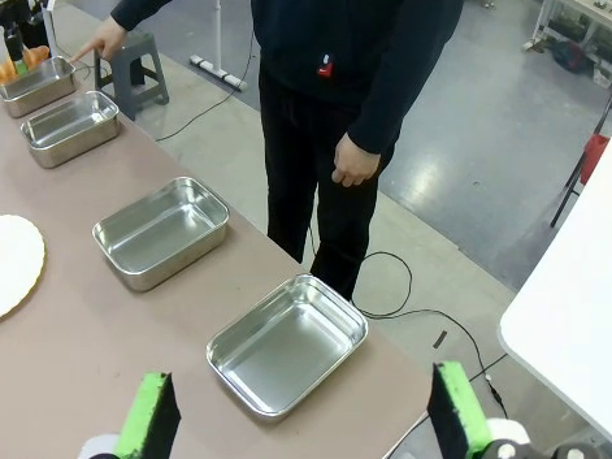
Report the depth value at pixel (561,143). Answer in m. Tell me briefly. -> Somewhere near 2.60 metres.
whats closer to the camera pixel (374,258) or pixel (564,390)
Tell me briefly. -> Pixel (564,390) is nearer.
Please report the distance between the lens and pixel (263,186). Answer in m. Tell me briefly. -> It's roughly 2.12 metres from the lens.
